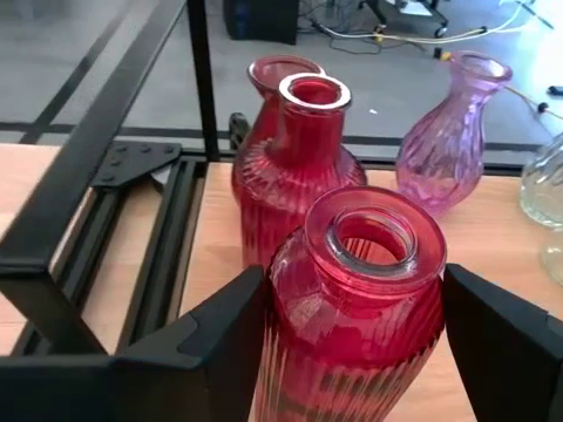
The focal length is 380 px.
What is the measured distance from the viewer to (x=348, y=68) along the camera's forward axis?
2.31m

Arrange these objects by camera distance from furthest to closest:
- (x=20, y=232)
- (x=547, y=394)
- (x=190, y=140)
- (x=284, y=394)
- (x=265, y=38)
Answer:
(x=265, y=38) > (x=190, y=140) > (x=284, y=394) > (x=20, y=232) > (x=547, y=394)

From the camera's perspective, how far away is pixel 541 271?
25.1 centimetres

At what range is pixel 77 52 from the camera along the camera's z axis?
228.0 centimetres

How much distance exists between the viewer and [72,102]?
76.10 inches

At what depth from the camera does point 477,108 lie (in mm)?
225

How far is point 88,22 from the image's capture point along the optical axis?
100.59 inches

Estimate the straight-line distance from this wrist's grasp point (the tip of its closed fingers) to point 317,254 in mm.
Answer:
26

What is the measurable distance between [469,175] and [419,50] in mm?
2672

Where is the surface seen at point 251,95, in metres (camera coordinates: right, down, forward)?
(-0.153, -0.611, 2.041)

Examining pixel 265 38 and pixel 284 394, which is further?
pixel 265 38

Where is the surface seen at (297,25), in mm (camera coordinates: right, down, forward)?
(107, -1199, 2454)

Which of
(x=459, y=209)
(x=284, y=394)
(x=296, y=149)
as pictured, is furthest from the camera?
(x=459, y=209)

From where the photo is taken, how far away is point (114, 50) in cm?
231.3

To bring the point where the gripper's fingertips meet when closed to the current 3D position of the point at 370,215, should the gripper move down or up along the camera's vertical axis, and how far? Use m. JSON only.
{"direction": "up", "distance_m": 0.019}

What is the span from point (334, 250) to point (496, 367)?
0.136ft

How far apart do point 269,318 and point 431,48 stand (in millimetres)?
2942

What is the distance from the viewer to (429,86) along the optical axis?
221.6cm

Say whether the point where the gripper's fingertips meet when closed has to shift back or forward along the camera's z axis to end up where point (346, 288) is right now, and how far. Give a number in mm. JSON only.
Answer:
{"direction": "back", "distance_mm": 22}

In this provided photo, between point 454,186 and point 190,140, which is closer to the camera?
point 454,186

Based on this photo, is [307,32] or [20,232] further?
[307,32]

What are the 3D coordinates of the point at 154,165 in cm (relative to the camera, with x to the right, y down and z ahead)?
(-10.8, -3.9, 33.7)

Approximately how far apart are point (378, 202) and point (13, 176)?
363mm

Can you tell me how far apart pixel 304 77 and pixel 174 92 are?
2.04 m

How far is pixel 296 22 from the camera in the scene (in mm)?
2437

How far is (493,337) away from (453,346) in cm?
1.9

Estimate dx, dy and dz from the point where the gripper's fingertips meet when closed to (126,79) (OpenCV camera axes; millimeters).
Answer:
(-71, -63, 21)
